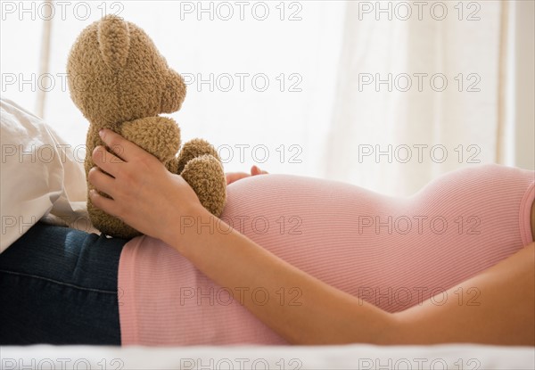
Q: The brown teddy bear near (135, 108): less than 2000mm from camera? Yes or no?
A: yes
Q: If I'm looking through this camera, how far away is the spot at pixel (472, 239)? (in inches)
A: The camera is separated from the spot at pixel (472, 239) by 36.1in.
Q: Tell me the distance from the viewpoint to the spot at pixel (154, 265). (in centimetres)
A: Along the camera's viewing axis, the spot at pixel (154, 265) is 87.5cm out.
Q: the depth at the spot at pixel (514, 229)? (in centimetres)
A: The z-distance from the camera to the spot at pixel (514, 229) is 91.4cm.
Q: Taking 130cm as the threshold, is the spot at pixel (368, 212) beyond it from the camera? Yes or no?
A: no
